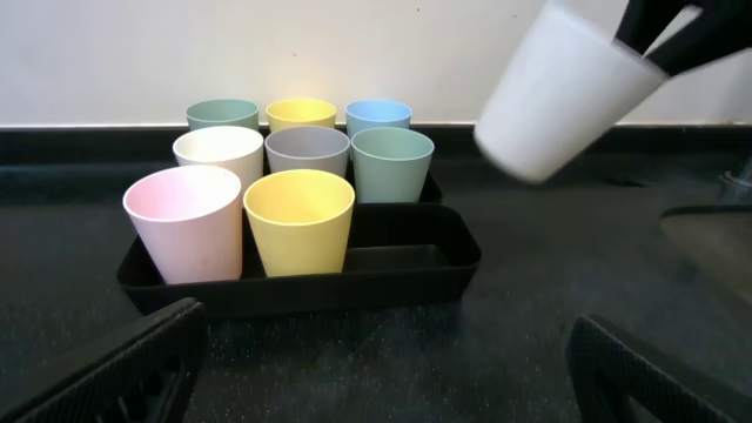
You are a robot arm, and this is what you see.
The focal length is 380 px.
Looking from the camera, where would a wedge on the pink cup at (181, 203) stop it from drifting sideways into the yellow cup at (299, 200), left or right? right
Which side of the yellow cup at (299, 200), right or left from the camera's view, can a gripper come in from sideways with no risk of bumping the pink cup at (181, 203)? right
